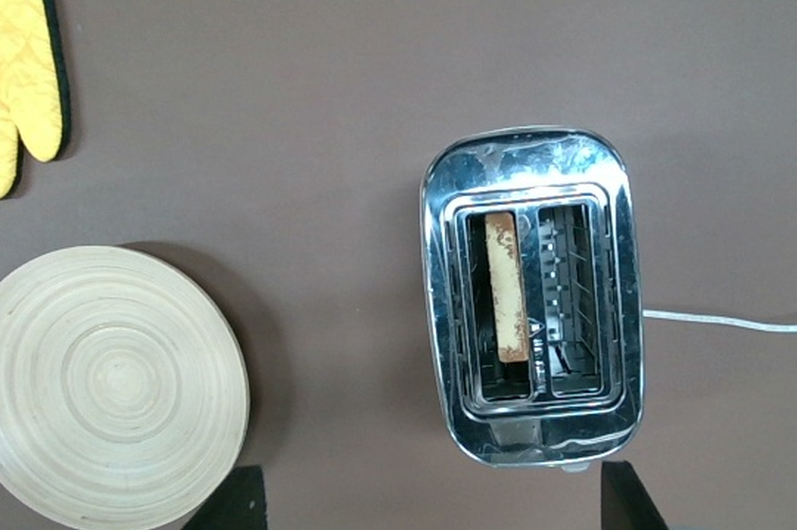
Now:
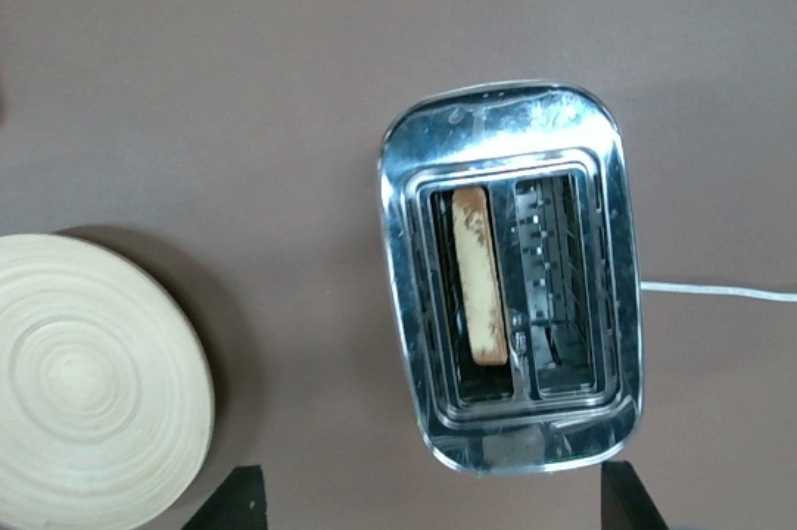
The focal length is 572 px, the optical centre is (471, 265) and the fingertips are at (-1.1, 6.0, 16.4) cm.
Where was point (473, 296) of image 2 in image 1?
[502, 301]
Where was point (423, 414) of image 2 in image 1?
[450, 408]
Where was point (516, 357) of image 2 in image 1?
[533, 361]
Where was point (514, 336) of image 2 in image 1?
[533, 342]
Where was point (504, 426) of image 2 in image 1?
[521, 421]
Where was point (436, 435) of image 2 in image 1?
[461, 427]
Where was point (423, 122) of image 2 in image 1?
[463, 157]
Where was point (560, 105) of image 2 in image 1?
[577, 146]
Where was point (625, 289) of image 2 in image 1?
[629, 304]
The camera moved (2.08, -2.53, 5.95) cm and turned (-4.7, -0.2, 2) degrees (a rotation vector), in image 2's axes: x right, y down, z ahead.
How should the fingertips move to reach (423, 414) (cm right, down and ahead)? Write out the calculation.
Same point in image 1: (450, 408)
Lens distortion: small
With the camera's turn undone = (450, 408) rotated by (4.7, 0.2, -2) degrees = (456, 360)
Shift in y = 360 - 414 = -54 px
Pixels from centre = 360 - 265 = 95 px
Depth = (focal length * move down - pixels from centre * move ahead) / shift = (572 * (-2.53) - 95 * 5.95) / (-54) = (-1447.16 - 565.25) / (-54) = -2012.41 / (-54) = 37.3 cm
Right of the camera = (x - centre x) * depth / focal length = (423 - 471) * 37.3 / 572 = -3.1 cm
Down from the camera = (y - centre y) * depth / focal length = (414 - 265) * 37.3 / 572 = 9.7 cm
From the fingertips = (right, down, depth) - fingertips = (-3.1, 9.7, 37.3) - (-1.1, 6.0, 16.4) = (-2.0, 3.7, 20.9) cm
If I closed now, would that point be between the fingertips? no
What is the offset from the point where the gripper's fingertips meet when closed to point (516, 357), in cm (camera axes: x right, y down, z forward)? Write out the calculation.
Same point in image 1: (533, 361)
Lens distortion: small
With the camera's turn undone = (533, 361) rotated by (4.7, 0.2, -2) degrees = (537, 311)
Shift in y = 311 - 357 = -46 px
Pixels from centre = 311 - 265 = 46 px
Depth = (focal length * move down - pixels from centre * move ahead) / shift = (572 * (-2.53) - 46 * 5.95) / (-46) = (-1447.16 - 273.7) / (-46) = -1720.86 / (-46) = 37.4 cm
Right of the camera = (x - centre x) * depth / focal length = (516 - 471) * 37.4 / 572 = 2.9 cm
Down from the camera = (y - centre y) * depth / focal length = (357 - 265) * 37.4 / 572 = 6.0 cm
From the fingertips = (right, down, depth) - fingertips = (2.9, 6.0, 37.4) - (-1.1, 6.0, 16.4) = (4.0, 0.0, 21.0) cm
If I closed now, would that point be between the fingertips? no
